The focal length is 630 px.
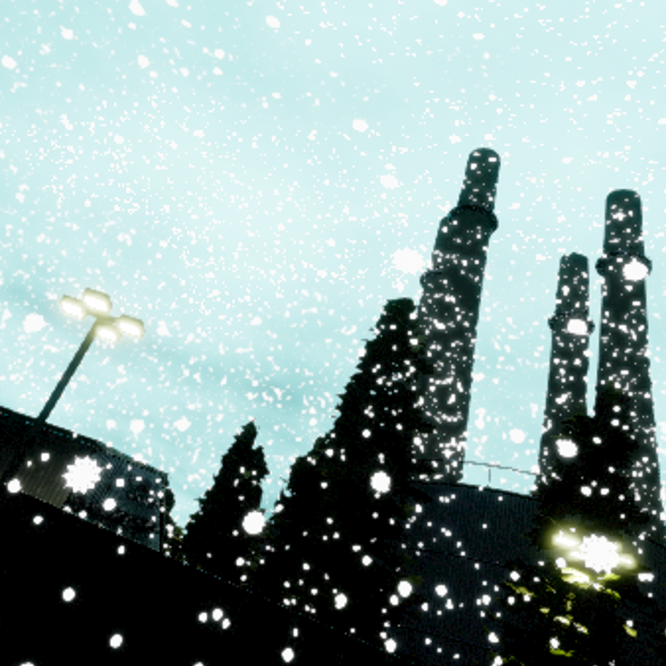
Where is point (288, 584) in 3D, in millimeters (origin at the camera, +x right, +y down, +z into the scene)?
(-1576, 8448, 23787)

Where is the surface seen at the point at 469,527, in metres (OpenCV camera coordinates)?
(6.03, 8.25, 30.04)

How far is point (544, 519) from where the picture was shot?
23259mm

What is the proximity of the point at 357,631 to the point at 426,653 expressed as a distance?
340cm

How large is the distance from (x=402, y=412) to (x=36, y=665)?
1903 centimetres

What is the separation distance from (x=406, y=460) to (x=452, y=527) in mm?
4832

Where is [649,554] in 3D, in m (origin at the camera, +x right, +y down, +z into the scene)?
(13.62, 9.19, 29.69)

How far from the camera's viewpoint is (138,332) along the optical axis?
58.9 feet

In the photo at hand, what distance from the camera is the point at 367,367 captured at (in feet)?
94.5

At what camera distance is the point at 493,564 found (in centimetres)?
2895

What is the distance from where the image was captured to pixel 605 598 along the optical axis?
75.4 feet

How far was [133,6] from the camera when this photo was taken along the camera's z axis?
636 centimetres

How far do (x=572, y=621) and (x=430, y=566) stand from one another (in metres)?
8.93

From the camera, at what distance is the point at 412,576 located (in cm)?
2790

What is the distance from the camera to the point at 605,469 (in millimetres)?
23928

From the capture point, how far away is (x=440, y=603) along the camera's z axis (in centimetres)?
2894
